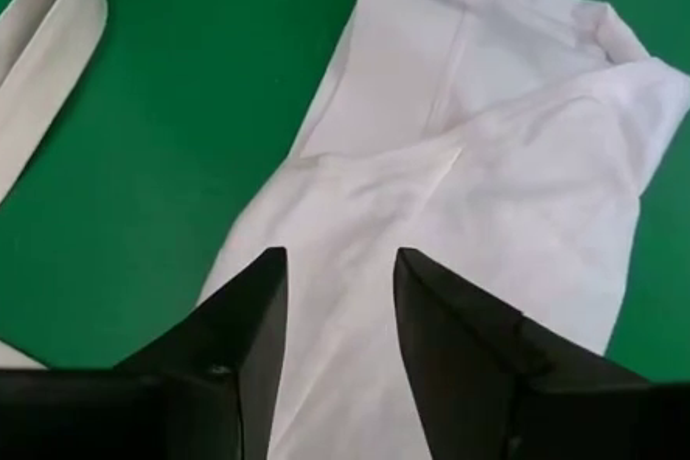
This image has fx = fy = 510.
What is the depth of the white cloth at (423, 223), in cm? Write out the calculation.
Actual size: about 12.7 cm
Edges: (288, 159), (615, 314)
Apparent size = sqrt((615 - 288)^2 + (314 - 159)^2) = 362 px
Depth = focal length * actual size / apparent size = 510 * 12.7 / 362 = 17.9 cm
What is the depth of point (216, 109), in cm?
21.7
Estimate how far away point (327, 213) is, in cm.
19.1
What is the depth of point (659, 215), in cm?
18.3
